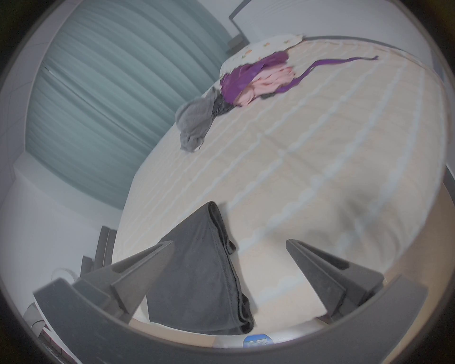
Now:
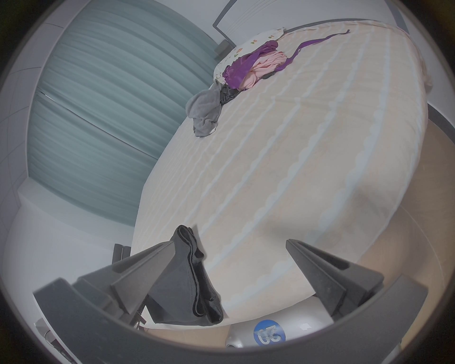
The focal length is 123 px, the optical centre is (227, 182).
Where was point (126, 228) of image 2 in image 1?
[116, 211]
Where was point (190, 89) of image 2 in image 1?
[195, 82]
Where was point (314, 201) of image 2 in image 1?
[247, 286]
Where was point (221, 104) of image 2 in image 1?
[213, 115]
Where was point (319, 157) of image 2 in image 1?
[270, 247]
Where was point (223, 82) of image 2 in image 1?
[219, 90]
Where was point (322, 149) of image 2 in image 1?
[277, 239]
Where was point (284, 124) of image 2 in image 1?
[256, 183]
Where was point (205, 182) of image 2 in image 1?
[177, 211]
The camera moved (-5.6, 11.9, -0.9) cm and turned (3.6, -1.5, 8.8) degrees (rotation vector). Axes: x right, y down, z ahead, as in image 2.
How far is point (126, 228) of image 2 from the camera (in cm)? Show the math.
Same point in image 1: (116, 211)
Lens distortion: too large to triangulate
Estimated depth ≈ 192.2 cm
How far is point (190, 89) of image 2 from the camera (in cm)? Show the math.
Same point in image 1: (195, 82)
Lens distortion: too large to triangulate
Estimated depth ≈ 125.1 cm
